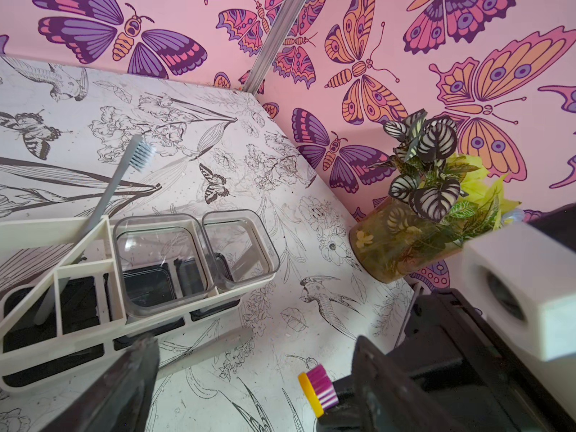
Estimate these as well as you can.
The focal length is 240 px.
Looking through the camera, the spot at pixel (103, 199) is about sixteen centimetres away.
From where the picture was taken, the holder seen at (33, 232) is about fifteen centimetres away.
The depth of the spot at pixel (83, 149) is thirty-one centimetres.
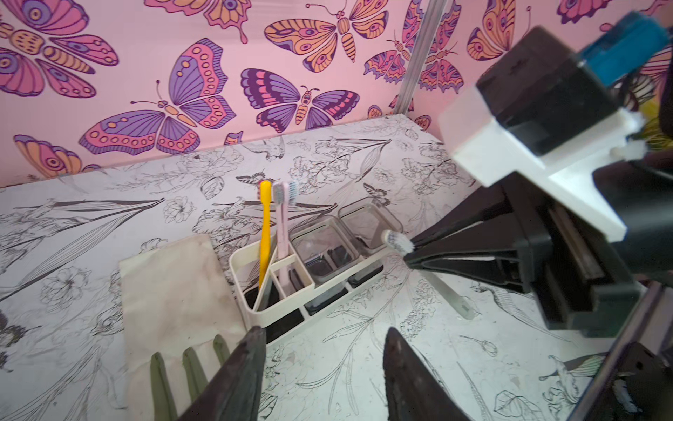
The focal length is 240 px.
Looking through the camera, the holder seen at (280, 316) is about twenty-five centimetres away.
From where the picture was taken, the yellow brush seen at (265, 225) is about twenty-seven centimetres away.
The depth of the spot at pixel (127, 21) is forty-one centimetres.
